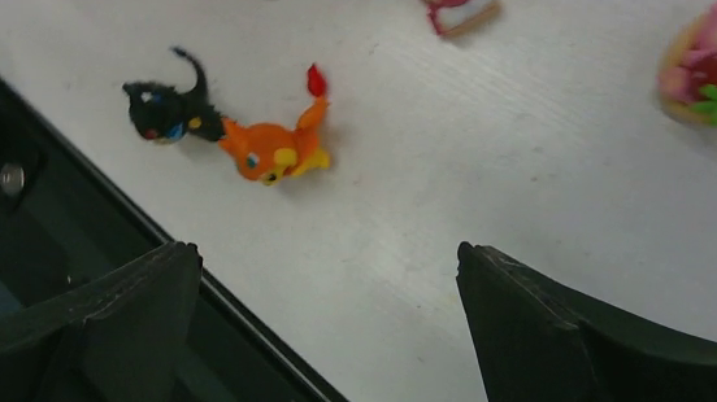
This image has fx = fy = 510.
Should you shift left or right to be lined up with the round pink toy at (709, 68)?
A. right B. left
A
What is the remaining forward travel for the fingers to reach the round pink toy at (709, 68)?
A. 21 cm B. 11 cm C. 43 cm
B
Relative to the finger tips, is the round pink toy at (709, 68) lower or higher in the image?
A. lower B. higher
B
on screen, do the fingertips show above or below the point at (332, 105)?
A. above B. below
B
